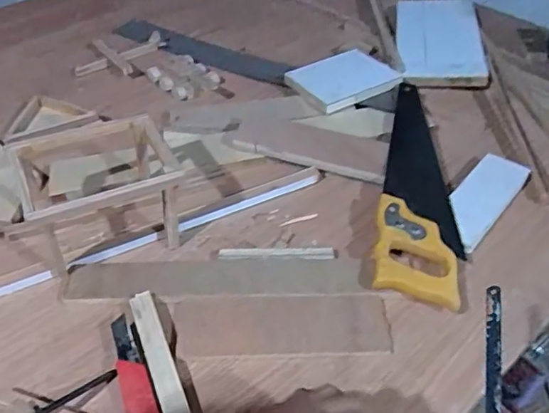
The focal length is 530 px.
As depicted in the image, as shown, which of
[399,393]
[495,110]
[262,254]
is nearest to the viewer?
[399,393]

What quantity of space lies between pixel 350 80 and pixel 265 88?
15.1cm

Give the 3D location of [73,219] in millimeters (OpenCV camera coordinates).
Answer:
(-259, 17, 687)

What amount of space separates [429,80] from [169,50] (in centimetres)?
47.6

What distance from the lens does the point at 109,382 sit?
541mm

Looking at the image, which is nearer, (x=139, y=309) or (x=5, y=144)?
(x=139, y=309)

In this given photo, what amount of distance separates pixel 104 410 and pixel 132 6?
97.2 cm

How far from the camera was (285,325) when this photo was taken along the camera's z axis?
1.880 feet

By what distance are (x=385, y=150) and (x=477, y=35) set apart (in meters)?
0.354

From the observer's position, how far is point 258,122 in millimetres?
799

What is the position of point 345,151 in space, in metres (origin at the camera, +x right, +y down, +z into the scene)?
(0.101, -0.078, 0.752)

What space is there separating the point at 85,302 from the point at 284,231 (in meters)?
0.251

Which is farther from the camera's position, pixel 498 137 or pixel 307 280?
pixel 498 137

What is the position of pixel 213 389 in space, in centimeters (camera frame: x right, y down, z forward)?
(-6.1, 18.2, 53.1)

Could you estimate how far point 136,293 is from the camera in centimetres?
60.3

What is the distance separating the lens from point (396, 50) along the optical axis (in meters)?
0.944

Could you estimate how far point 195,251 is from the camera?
2.175 ft

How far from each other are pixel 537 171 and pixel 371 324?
356mm

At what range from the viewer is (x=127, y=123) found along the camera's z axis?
26.44 inches

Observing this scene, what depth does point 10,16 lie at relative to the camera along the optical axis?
1085mm

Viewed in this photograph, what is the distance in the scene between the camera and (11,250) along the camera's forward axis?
66.8 centimetres

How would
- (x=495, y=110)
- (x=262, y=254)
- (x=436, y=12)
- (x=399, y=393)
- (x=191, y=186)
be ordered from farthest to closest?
(x=436, y=12), (x=495, y=110), (x=191, y=186), (x=262, y=254), (x=399, y=393)

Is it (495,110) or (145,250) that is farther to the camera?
(495,110)
